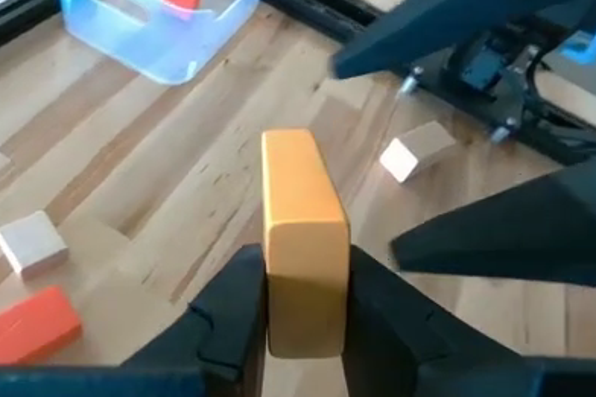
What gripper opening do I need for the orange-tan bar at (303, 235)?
1.6 centimeters.
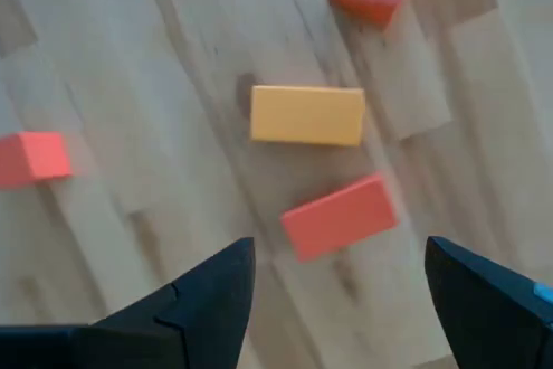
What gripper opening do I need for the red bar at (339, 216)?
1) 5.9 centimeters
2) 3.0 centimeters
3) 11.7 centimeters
2
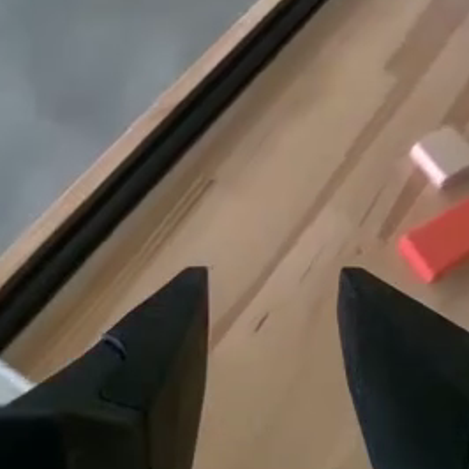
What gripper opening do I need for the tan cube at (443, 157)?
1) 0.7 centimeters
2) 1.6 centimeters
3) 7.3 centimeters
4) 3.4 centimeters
4
